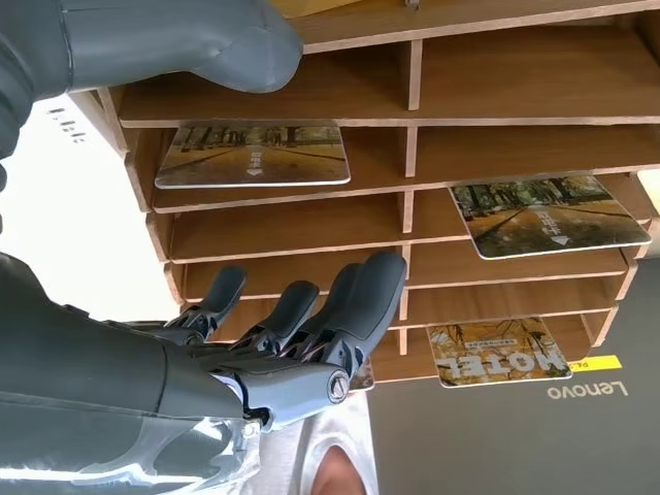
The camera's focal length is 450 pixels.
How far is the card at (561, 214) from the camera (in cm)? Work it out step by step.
Actual span: about 5.3 cm
Edge pixels: (465, 223), (624, 209)
Span in the image = sqrt((624 - 465)^2 + (223 - 209)^2) = 160 px
Distance = focal length * actual span / span in the image = 450 * 5.3 / 160 = 14.9 cm
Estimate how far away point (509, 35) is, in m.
0.172
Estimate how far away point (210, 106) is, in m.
0.151
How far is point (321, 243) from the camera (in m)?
0.186
